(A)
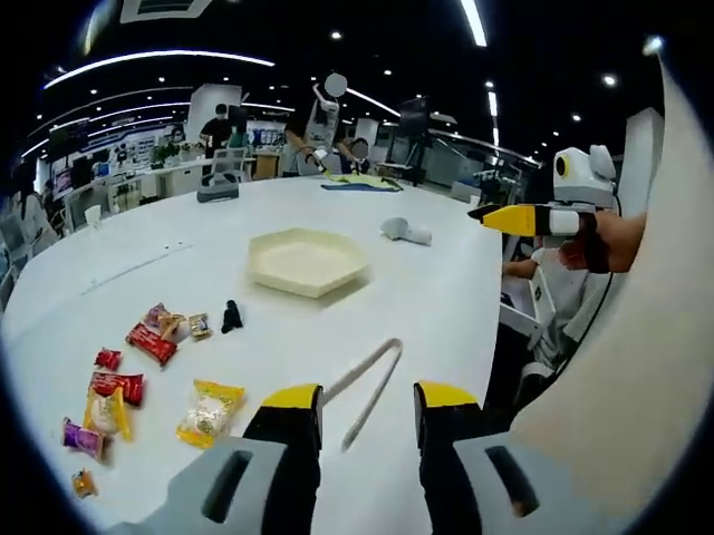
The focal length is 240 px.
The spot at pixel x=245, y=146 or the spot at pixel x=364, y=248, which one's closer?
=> The spot at pixel x=364, y=248.
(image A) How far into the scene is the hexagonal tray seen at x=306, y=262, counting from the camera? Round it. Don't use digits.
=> Forty-one centimetres.
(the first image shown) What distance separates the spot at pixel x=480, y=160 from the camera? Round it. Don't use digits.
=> Four hundred seventy-three centimetres.
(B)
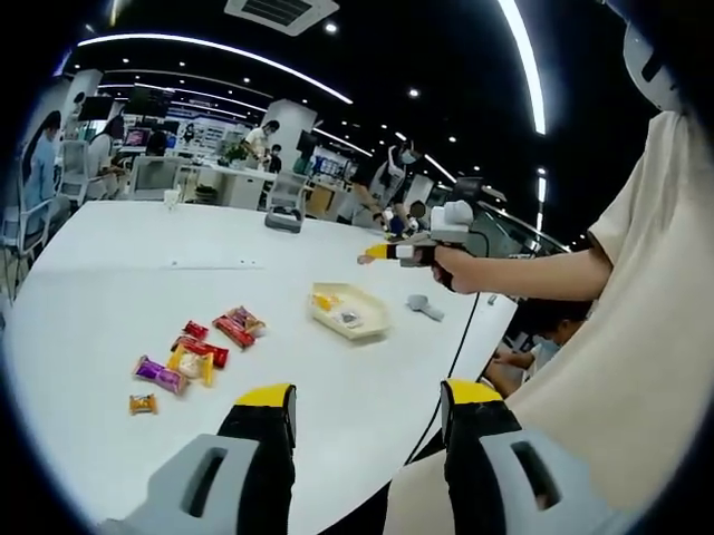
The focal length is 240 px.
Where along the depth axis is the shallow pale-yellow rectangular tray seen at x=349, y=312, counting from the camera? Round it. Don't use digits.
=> Fifty-seven centimetres.
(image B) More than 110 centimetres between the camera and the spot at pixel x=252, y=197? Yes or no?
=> Yes.
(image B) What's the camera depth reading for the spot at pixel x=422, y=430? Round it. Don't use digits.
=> Thirty-two centimetres.
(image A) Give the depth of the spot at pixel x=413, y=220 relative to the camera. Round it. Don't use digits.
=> Eighty centimetres.
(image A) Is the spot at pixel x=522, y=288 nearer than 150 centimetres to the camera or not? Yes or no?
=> Yes.
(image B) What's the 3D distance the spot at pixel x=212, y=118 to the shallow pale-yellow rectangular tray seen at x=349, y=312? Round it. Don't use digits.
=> Six hundred forty-five centimetres.
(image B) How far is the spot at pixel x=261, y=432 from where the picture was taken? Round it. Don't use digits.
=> Six centimetres.
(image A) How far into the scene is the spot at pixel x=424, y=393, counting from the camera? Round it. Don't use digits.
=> Ten centimetres.
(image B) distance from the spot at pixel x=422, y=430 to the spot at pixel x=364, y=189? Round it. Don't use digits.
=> One hundred fifty-eight centimetres.
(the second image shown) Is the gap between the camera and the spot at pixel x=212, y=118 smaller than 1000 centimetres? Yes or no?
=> Yes.
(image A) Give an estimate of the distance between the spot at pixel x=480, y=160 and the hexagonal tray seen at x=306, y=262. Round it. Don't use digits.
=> Five hundred eighty-nine centimetres.
